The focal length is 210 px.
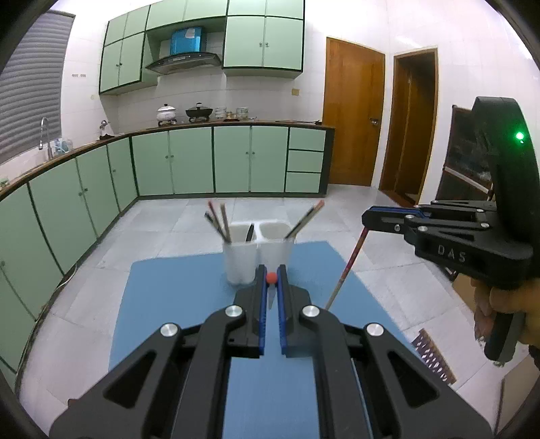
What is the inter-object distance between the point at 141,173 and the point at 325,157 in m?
2.006

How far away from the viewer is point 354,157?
2633 millimetres

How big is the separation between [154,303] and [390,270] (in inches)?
54.91

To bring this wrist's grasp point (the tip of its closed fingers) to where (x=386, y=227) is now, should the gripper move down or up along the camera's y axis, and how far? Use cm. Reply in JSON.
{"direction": "up", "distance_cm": 3.0}

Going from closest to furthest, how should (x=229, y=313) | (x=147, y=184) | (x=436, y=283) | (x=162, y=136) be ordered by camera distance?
(x=229, y=313), (x=436, y=283), (x=162, y=136), (x=147, y=184)

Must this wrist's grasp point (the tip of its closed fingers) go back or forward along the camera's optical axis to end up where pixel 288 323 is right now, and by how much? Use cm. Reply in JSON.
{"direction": "back", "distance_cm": 5.3}

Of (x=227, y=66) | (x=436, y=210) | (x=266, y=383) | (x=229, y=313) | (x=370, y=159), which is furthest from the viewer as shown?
(x=370, y=159)

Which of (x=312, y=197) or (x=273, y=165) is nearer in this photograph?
(x=273, y=165)

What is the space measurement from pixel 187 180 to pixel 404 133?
2911 mm

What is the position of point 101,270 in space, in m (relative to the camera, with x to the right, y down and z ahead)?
(-1.176, 0.339, 1.045)

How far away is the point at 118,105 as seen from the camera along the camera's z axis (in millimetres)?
1893

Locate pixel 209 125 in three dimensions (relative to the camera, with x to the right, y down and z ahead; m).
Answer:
(-0.595, -0.925, 1.786)

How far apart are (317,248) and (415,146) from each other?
292.2 centimetres

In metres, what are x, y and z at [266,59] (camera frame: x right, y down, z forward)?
(-0.053, -1.583, 1.576)

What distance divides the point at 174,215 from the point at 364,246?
5.475 ft

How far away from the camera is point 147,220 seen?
1.689 m

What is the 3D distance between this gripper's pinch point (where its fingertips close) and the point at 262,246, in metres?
0.287

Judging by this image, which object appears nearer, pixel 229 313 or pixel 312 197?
pixel 229 313

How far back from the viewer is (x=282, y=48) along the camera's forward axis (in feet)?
4.994

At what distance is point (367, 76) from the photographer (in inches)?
81.03

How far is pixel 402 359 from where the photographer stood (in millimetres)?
50

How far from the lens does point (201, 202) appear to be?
80.53 inches

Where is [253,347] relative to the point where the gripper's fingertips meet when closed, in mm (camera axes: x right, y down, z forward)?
(-6, 11, -65)

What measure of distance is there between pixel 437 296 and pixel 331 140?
172.0cm

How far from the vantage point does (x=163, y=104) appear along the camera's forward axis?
6.664ft

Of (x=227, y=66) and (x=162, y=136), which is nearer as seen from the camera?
(x=227, y=66)

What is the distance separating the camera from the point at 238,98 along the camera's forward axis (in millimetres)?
2134
